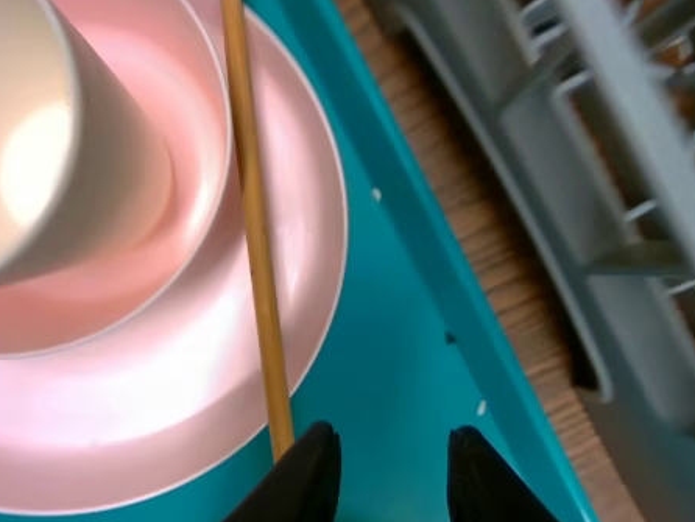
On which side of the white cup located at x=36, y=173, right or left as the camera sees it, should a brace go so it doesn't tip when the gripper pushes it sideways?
Left.
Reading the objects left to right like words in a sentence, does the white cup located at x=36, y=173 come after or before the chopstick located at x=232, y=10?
Before.
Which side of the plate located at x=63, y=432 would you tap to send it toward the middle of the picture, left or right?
Left.
